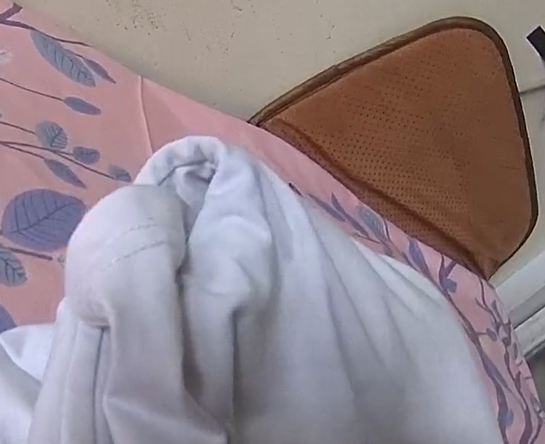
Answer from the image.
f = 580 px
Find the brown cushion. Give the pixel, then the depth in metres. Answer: <423, 149>, 0.52 m
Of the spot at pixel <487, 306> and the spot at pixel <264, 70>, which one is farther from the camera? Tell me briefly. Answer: The spot at pixel <487, 306> sits farther back.
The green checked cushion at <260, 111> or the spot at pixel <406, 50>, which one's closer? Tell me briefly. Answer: I can't spot any green checked cushion.
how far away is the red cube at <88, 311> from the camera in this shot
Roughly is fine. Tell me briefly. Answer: There isn't a red cube in this view.
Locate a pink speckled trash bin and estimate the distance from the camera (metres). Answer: I'd need a view that shows the pink speckled trash bin, and this one doesn't.
